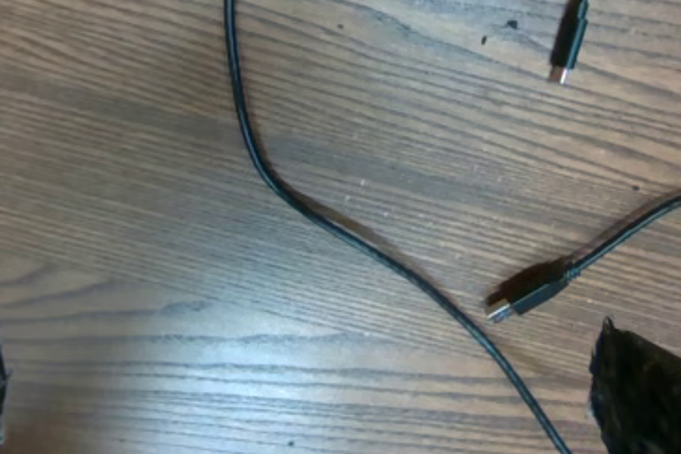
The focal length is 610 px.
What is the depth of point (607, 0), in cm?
26.9
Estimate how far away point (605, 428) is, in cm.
9.2
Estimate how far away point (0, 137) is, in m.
0.291
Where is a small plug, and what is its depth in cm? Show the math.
Location: (532, 288)
Edges: (489, 309), (567, 270)
Size in pixels = √((567 − 489)² + (309 − 270)²) = 87 px
Actual size ≈ 4.2 cm
Depth = focal length × actual size ÷ size in pixels = 610 × 4.2 ÷ 87 = 29.4 cm
